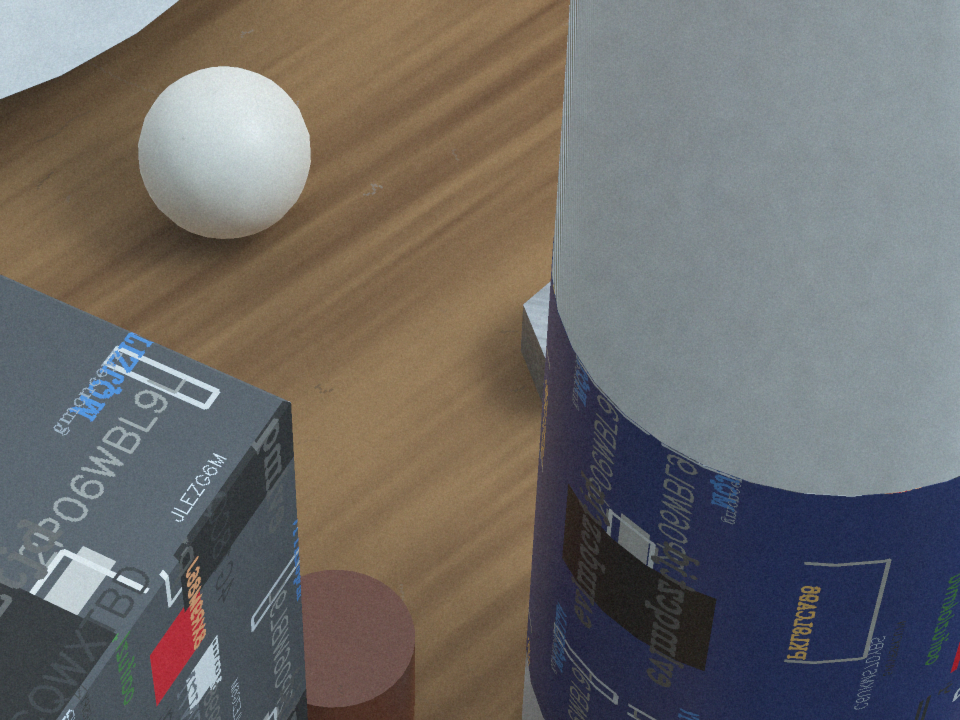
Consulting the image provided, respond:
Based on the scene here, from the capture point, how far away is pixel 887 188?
0.370 meters

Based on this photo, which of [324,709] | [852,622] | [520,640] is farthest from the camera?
[520,640]

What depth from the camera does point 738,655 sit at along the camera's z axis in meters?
0.465

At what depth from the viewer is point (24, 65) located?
660 mm

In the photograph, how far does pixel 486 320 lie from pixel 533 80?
0.077 meters

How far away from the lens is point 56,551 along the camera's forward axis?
363mm

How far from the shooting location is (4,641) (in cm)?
35.4

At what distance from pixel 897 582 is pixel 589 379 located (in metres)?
0.060

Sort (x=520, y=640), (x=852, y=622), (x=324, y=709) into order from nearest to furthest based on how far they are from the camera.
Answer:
1. (x=852, y=622)
2. (x=324, y=709)
3. (x=520, y=640)

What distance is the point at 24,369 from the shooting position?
0.381 m

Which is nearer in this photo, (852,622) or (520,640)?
(852,622)

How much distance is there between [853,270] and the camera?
0.383 m

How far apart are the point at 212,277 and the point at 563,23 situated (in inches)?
4.65

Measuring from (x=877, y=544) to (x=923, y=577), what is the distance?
16 millimetres

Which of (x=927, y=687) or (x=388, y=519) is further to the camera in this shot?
(x=388, y=519)

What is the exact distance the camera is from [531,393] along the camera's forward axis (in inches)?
24.81

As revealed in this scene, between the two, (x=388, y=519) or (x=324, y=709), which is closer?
(x=324, y=709)

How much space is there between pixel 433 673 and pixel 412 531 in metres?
0.036

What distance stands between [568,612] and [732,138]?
14.4 cm

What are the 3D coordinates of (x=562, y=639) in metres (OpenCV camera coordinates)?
(0.015, 0.050, 0.503)

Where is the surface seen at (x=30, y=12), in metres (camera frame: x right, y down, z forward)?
(-0.110, -0.085, 0.685)

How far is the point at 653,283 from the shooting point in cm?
40.6

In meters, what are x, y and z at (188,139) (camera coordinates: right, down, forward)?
(-0.066, -0.050, 0.627)
